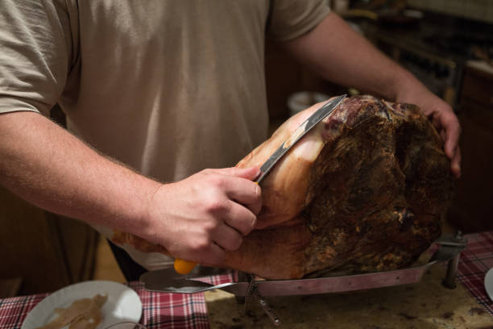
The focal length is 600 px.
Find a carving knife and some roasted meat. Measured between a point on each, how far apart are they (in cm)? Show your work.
Carving knife: pixel (276, 157), depth ≈ 69.9 cm
Roasted meat: pixel (348, 193), depth ≈ 75.6 cm
Gap across the image ≈ 10.3 cm
Depth gap = 75.6 − 69.9 = 5.7 cm
Straight-line distance = √(gap across the image² + depth gap²) = √(10.3² + 5.7²) = 11.8 cm
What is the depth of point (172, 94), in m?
0.834
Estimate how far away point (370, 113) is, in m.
0.718
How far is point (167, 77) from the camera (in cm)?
82.3
